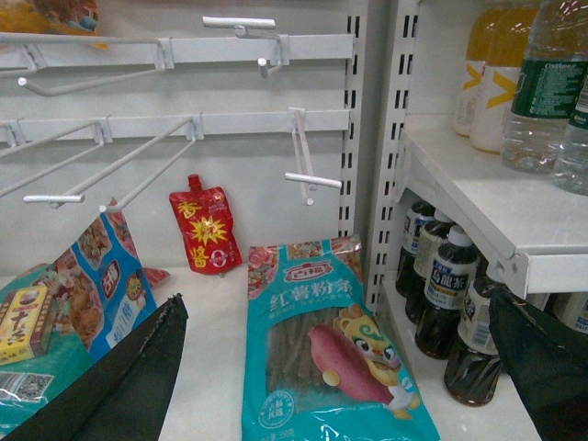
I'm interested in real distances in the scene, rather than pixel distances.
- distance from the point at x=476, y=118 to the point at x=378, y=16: 20.4 centimetres.
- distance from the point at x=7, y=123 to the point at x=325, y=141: 44.9 centimetres.
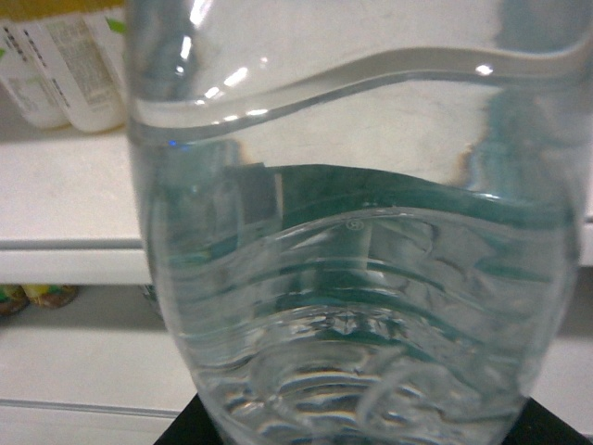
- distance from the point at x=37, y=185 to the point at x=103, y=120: 8.5 centimetres.
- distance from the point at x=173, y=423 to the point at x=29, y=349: 63.1 centimetres.
